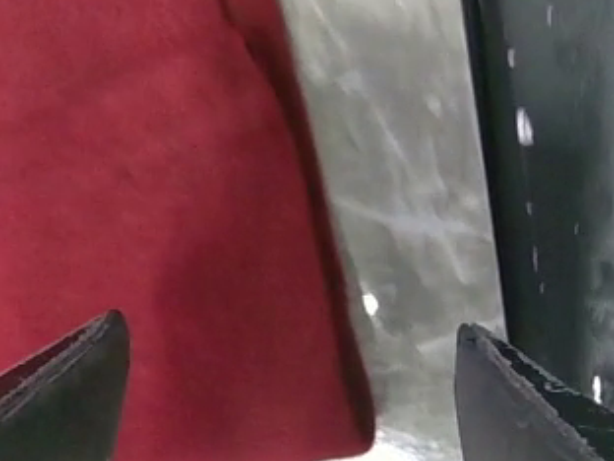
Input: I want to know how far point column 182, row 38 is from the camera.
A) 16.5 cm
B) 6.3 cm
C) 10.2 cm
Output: A
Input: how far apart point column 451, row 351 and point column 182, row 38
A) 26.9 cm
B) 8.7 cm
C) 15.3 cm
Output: B
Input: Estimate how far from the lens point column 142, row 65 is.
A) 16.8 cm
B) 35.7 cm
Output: A
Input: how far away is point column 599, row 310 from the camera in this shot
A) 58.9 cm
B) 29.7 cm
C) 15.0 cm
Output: C
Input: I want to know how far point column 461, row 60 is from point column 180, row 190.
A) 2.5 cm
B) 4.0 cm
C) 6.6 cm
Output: C
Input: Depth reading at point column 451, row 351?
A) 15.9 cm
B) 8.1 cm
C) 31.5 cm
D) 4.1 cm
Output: A
